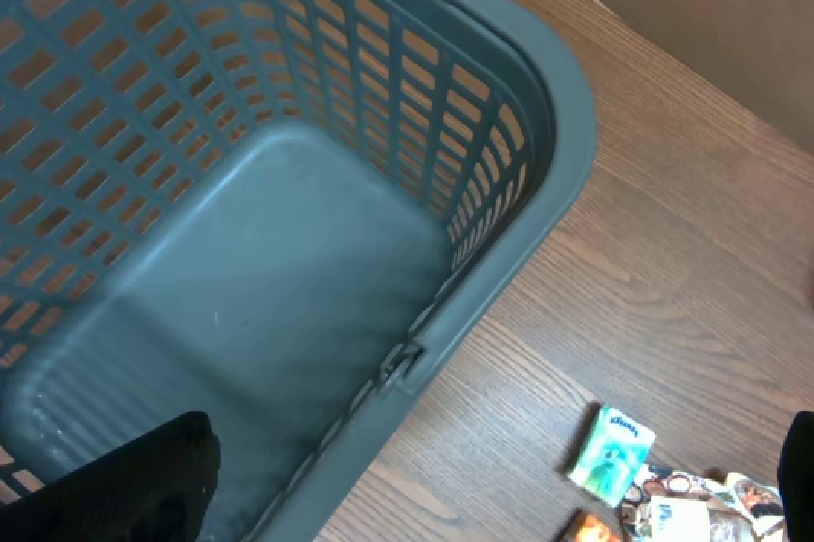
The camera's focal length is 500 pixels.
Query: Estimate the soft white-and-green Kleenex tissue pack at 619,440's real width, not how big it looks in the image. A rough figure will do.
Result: It's about 0.05 m across.
